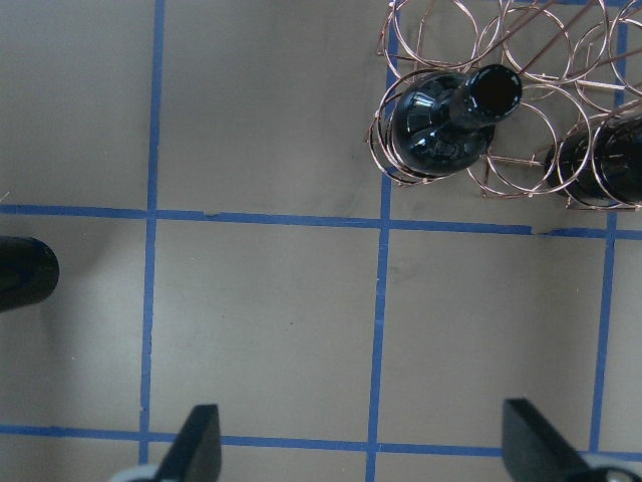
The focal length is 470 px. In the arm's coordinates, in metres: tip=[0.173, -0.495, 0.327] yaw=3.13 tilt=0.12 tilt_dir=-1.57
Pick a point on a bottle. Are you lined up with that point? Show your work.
Bottle: pixel (446, 114)
Where the gripper would land: (336, 300)
Gap right in the image: about 0.065 m
Gap up in the image: about 0.136 m
Image right, in the arm's axes = (cos(yaw), sin(yaw)) = (cos(3.13), sin(3.13)) = (-1.000, 0.012)
Image up, in the arm's axes = (-sin(yaw), cos(yaw)) = (-0.012, -1.000)
Move = gap right * image right + gap up * image up = 0.065 * (-1.000, 0.012) + 0.136 * (-0.012, -1.000) = (-0.067, -0.135) m
Target = tip + move = (0.173, -0.495) + (-0.067, -0.135) = (0.106, -0.630) m
Distance to move = sqrt((-0.067)^2 + (-0.135)^2) = 0.151 m
Lined up (within 0.02 m)? 0.151 >= 0.02, so no
